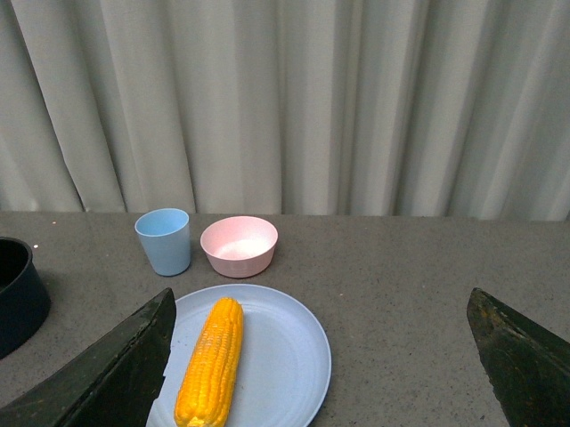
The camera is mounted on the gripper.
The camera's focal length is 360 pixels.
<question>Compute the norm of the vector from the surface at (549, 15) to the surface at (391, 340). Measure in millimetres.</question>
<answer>515 millimetres</answer>
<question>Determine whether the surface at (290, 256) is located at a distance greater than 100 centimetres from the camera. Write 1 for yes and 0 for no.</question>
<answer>0</answer>
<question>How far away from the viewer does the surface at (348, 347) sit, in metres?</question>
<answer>0.424 metres</answer>
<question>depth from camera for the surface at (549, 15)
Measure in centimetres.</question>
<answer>51.0 centimetres</answer>
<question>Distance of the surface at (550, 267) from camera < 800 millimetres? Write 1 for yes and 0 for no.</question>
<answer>1</answer>
